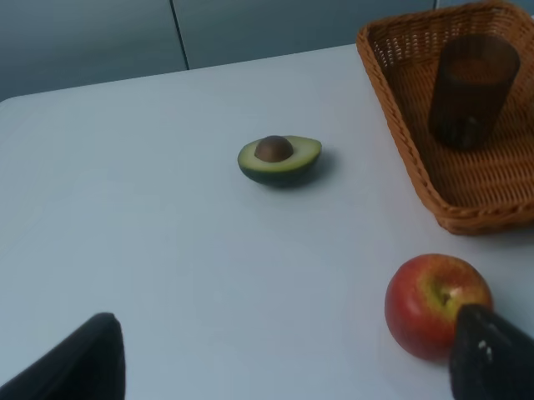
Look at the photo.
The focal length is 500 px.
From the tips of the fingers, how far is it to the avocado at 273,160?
Approx. 38.6 cm
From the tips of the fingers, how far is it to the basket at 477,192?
Approx. 42.1 cm
